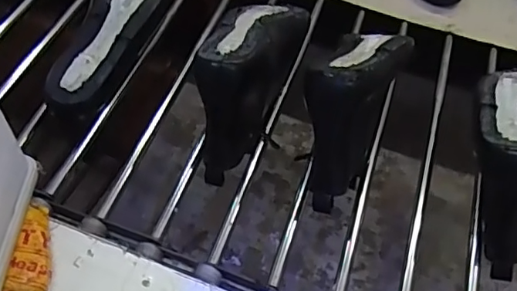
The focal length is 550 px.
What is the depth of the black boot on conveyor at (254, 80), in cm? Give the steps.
Opposite edges: (287, 5), (207, 184)
Real span: about 21.1 cm
Apparent span = sqrt((287 - 207)^2 + (184 - 5)^2) = 196 px
Depth = focal length * real span / apparent span = 550 * 21.1 / 196 = 59.2 cm
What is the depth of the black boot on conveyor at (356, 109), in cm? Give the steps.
Opposite edges: (390, 34), (314, 211)
Real span: about 19.0 cm
Apparent span = sqrt((390 - 314)^2 + (211 - 34)^2) = 193 px
Depth = focal length * real span / apparent span = 550 * 19.0 / 193 = 54.1 cm
